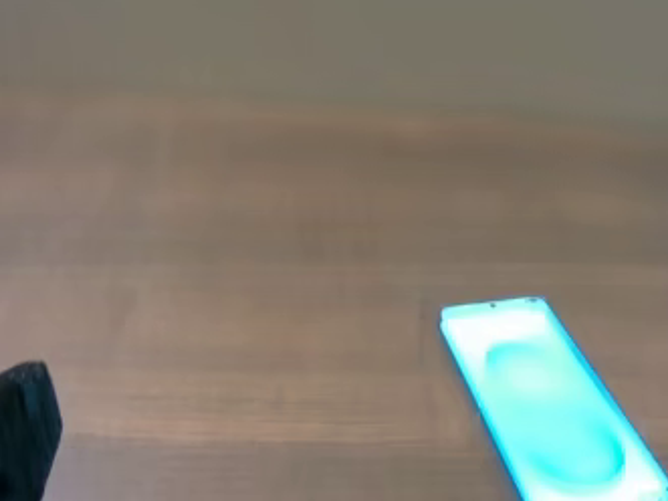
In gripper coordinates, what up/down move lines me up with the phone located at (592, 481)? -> down 0.177 m
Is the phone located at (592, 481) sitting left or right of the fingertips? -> right
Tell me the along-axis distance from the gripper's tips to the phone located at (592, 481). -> 0.125 m
